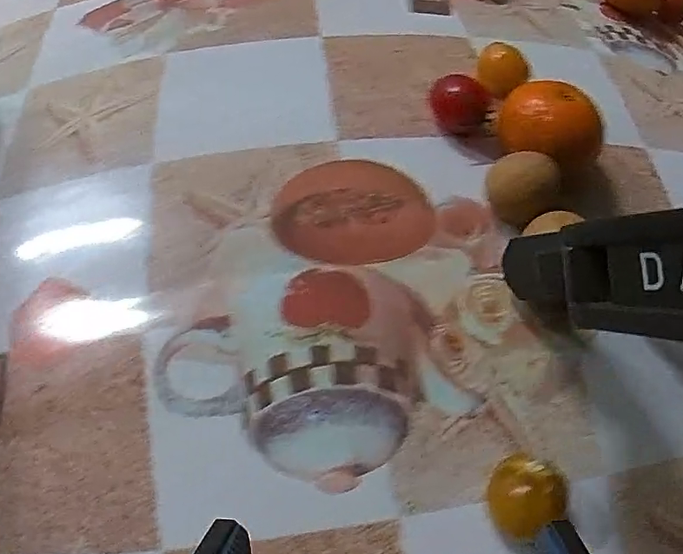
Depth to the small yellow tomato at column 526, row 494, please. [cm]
It's roughly 11.9 centimeters from the lens.
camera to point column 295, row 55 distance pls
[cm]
Its depth is about 21.0 centimeters.
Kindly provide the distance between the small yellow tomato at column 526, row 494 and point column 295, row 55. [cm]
About 18.4 centimeters, straight-line.
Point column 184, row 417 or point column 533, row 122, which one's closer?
Pretty sure it's point column 184, row 417.
